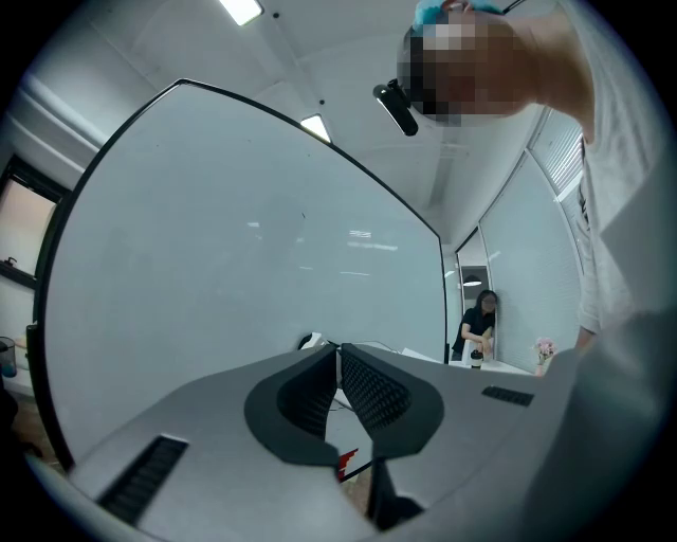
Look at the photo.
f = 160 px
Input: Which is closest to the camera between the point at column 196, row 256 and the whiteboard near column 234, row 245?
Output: the point at column 196, row 256
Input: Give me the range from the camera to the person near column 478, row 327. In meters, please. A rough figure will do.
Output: around 1.3 meters
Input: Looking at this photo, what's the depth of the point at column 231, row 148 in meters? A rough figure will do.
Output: around 0.2 meters
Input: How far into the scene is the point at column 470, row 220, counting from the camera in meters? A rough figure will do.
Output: around 1.8 meters
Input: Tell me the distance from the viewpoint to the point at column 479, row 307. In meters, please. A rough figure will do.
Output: around 1.3 meters
